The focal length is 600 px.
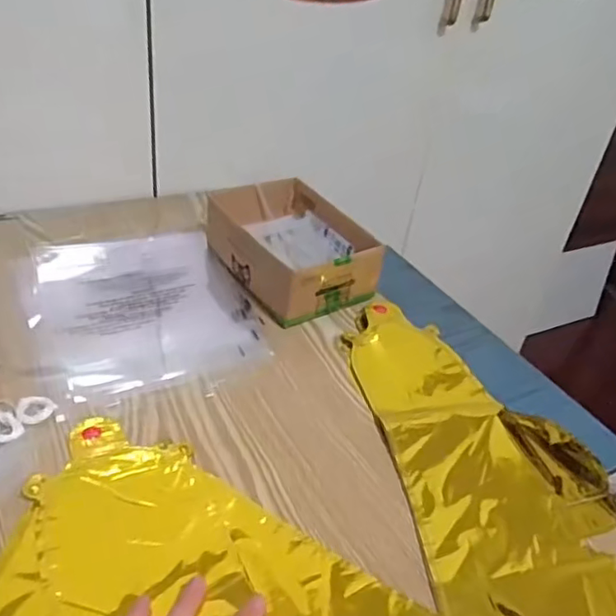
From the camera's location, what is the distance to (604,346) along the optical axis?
203.7 cm

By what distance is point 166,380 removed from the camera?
545mm

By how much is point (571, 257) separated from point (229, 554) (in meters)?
1.914

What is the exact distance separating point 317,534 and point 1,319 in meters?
0.368

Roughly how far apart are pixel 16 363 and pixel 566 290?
198.2 centimetres

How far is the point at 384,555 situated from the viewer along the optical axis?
42.7cm

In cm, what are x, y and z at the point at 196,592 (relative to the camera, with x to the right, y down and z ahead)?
(-7.2, 18.3, 38.8)

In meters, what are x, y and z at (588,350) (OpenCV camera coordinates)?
(0.965, 0.146, 2.072)

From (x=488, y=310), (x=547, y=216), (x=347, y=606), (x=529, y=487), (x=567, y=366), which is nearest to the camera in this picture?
(x=347, y=606)

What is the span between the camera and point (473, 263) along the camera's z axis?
1651 mm

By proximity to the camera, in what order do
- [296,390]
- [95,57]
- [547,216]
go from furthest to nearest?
[547,216], [95,57], [296,390]

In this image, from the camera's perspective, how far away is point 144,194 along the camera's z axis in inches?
32.16

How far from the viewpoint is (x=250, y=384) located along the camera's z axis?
0.549 m

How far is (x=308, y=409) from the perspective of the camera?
53.3 centimetres

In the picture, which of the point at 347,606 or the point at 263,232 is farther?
the point at 263,232

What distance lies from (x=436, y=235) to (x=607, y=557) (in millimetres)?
1321

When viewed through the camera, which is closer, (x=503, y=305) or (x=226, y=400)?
(x=226, y=400)

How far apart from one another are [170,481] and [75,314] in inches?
8.83

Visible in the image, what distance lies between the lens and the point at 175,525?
1.386 ft

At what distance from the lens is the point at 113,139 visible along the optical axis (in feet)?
2.480

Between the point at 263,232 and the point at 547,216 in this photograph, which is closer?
the point at 263,232

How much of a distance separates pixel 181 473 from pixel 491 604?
0.236 meters

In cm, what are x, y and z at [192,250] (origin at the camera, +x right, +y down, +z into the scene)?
(-13.9, -6.9, 72.3)
